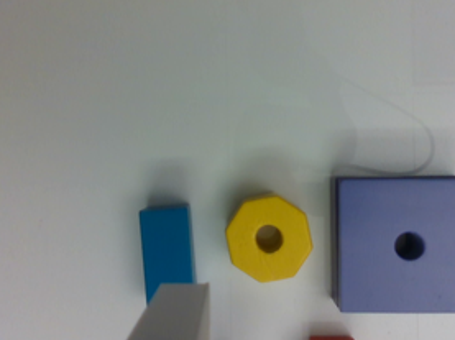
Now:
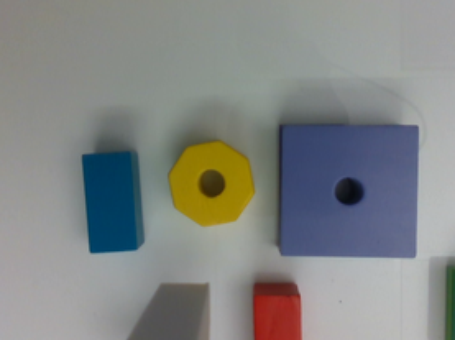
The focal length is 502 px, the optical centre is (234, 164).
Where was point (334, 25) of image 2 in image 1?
[385, 76]
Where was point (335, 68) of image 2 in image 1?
[388, 118]
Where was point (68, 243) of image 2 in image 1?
[121, 297]
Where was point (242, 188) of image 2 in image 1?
[300, 243]
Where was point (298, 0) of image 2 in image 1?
[349, 52]
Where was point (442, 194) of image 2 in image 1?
out of view
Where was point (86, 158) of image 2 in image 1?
[143, 214]
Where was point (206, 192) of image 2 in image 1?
[263, 248]
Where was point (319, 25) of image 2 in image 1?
[370, 76]
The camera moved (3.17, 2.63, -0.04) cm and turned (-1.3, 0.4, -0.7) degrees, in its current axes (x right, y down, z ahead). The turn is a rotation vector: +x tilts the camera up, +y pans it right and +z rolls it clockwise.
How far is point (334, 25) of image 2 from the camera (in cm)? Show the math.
Same point in image 1: (385, 76)
Lens distortion: small
Corrected for the turn = (385, 76) rotated by (1.3, -0.4, 0.7) degrees = (383, 66)
Shift in x = 383 - 334 = 49 px
Pixels from centre = 383 - 234 = 149 px
Depth = (focal length * move right - pixels from centre * move ahead) / shift = (502 * 3.17 - 149 * (-0.04)) / 49 = (1591.34 - (-5.96)) / 49 = 1597.3 / 49 = 32.6 cm
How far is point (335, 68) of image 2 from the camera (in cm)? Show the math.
Same point in image 1: (388, 118)
Lens distortion: small
Corrected for the turn = (388, 118) rotated by (1.3, -0.4, 0.7) degrees = (385, 108)
Shift in x = 385 - 335 = 50 px
Pixels from centre = 385 - 234 = 151 px
Depth = (focal length * move right - pixels from centre * move ahead) / shift = (502 * 3.17 - 151 * (-0.04)) / 50 = (1591.34 - (-6.04)) / 50 = 1597.38 / 50 = 31.9 cm
